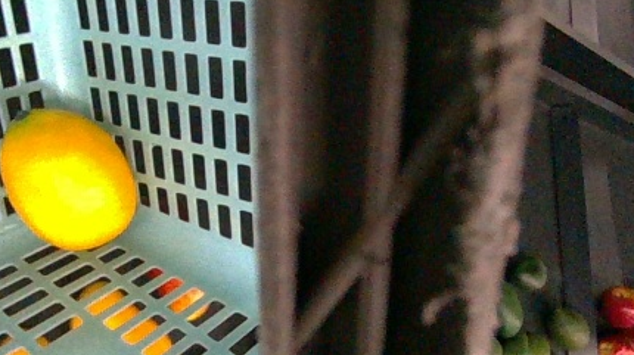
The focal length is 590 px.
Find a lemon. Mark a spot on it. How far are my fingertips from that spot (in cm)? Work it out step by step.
Where the fingertips would meet: at (332, 307), depth ≈ 10.2 cm
Lemon: at (68, 180), depth ≈ 28.1 cm
Forward = object depth - fingertip depth = 28.1 - 10.2 = 17.9 cm
Right of the fingertips ≈ -11.1 cm
Down from the fingertips ≈ -2.3 cm
Distance = √(forward² + right² + down²) = √(17.9² + (-11.1)² + (-2.3)²) = 21.2 cm
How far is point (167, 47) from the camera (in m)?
0.275
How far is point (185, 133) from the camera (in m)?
0.289
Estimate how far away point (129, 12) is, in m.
0.281
